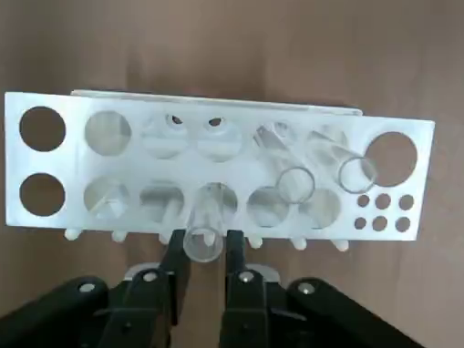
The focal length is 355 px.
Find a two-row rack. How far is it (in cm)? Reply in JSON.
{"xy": [209, 164], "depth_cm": 18.0}
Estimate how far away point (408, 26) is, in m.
0.273
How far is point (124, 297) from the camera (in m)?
0.101
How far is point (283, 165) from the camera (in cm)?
17.8
